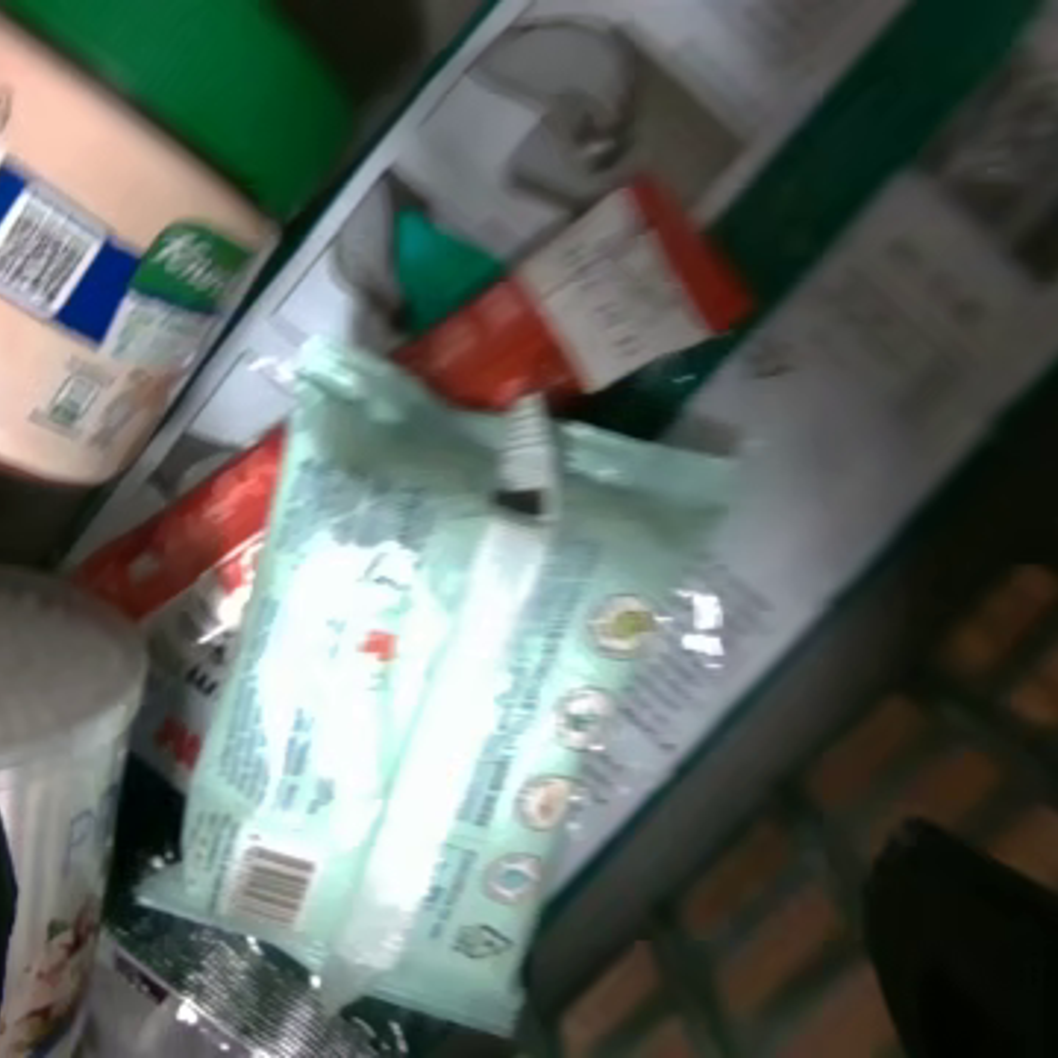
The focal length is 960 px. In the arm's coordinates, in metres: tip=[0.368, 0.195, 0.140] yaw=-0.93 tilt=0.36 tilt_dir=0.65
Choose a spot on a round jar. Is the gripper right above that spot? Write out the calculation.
Round jar: pixel (24, 236)
Where the gripper would land: (450, 674)
Error right in the picture ~ -0.063 m
Error up in the picture ~ 0.072 m
Picture right, in the arm's axes = (cos(yaw), sin(yaw)) = (cos(-0.93), sin(-0.93)) = (0.598, -0.802)
Picture up, in the arm's axes = (-sin(yaw), cos(yaw)) = (0.802, 0.598)
Move = error right * picture right + error up * picture up = -0.063 * (0.598, -0.802) + 0.072 * (0.802, 0.598) = (0.020, 0.094) m
Target = tip + move = (0.368, 0.195) + (0.020, 0.094) = (0.388, 0.289) m
Length of the move = sqrt(0.020**2 + 0.094**2) = 0.096 m
Lined up (within 0.02 m)? 0.096 >= 0.02, so no
